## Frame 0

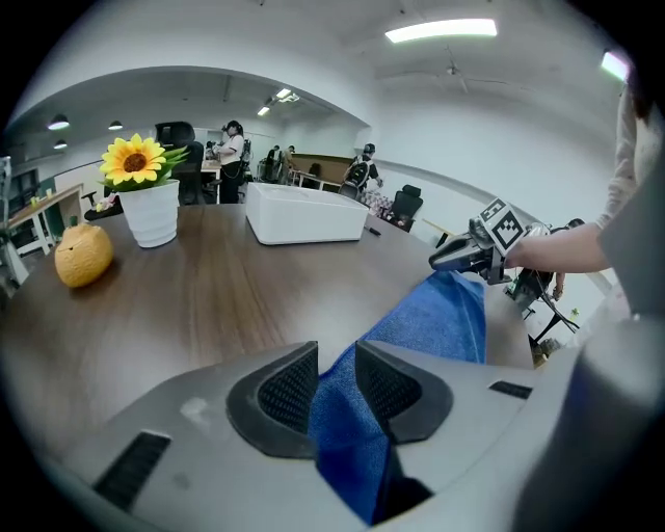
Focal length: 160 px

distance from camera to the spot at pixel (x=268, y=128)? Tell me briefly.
About 4.03 m from the camera.
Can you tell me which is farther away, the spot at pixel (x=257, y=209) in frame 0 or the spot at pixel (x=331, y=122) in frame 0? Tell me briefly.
The spot at pixel (x=331, y=122) in frame 0 is deeper.
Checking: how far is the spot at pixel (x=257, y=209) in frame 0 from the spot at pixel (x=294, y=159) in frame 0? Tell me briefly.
Just about 5.82 m.
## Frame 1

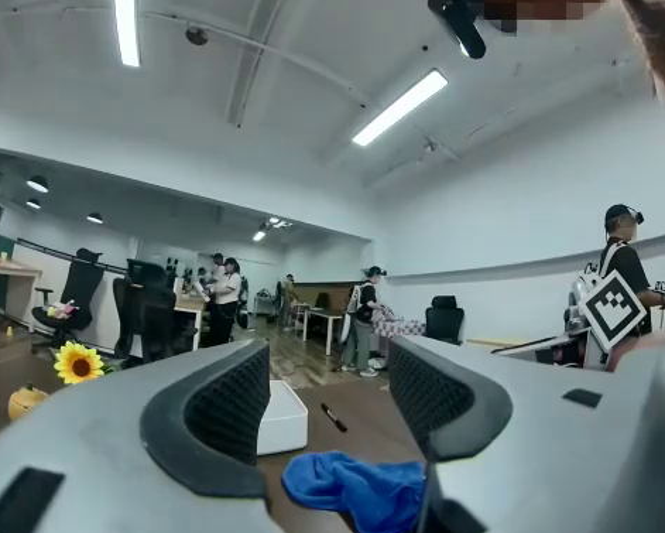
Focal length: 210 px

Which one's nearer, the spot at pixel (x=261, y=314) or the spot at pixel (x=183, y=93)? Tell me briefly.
The spot at pixel (x=183, y=93) is in front.
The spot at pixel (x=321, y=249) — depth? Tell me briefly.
The camera is 5.38 m from the spot at pixel (x=321, y=249).
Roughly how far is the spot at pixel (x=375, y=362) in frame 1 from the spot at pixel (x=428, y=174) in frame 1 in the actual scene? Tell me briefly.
Roughly 2.92 m in a straight line.
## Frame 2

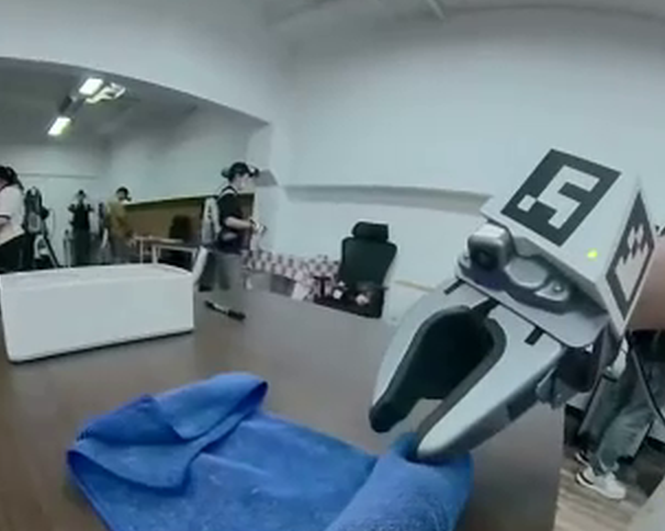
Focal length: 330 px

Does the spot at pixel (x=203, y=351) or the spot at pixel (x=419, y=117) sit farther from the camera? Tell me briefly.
Farther: the spot at pixel (x=419, y=117)
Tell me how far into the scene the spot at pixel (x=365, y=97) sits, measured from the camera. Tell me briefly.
Estimated at 3.07 m.
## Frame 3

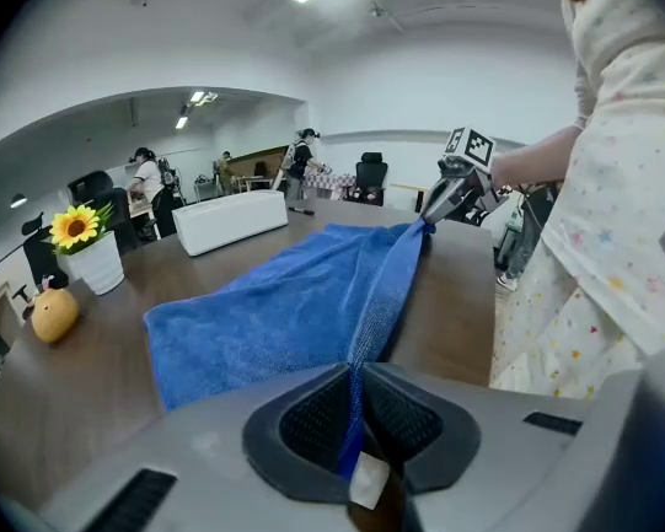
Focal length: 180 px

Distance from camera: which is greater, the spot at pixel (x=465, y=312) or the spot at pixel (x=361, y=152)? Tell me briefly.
My answer is the spot at pixel (x=361, y=152).
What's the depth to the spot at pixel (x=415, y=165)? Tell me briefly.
It's roughly 2.28 m from the lens.
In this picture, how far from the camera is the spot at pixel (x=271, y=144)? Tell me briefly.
Roughly 3.58 m.
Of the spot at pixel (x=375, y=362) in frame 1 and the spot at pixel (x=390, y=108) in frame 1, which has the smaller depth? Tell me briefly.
That would be the spot at pixel (x=390, y=108) in frame 1.
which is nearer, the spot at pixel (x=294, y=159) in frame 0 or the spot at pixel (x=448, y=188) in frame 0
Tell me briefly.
The spot at pixel (x=448, y=188) in frame 0 is closer to the camera.
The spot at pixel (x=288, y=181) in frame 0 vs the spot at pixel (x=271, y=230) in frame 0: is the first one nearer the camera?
no
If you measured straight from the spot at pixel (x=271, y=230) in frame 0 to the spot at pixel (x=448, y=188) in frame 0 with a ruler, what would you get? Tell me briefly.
Straight line: 2.84 m.
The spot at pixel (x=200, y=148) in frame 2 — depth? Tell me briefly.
4.26 m from the camera.
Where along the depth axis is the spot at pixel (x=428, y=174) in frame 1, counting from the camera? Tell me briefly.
Estimated at 2.90 m.
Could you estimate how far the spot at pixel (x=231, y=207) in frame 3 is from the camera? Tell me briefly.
It's about 0.37 m away.
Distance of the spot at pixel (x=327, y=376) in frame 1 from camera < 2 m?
no
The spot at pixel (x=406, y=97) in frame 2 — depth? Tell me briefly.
That's 2.86 m.
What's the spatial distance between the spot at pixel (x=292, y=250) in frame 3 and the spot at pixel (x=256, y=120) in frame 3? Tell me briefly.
My estimate is 4.95 m.
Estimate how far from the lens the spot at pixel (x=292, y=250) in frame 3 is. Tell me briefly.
The camera is 0.32 m from the spot at pixel (x=292, y=250) in frame 3.
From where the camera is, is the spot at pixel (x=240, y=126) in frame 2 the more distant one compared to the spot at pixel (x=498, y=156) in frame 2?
yes
